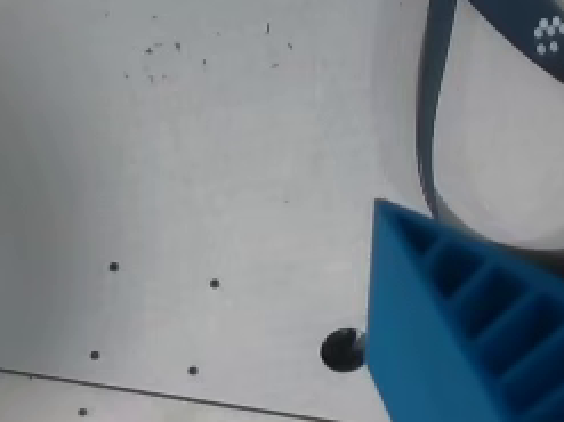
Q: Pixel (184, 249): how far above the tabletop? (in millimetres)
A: 0
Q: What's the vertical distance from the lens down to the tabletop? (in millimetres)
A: 428
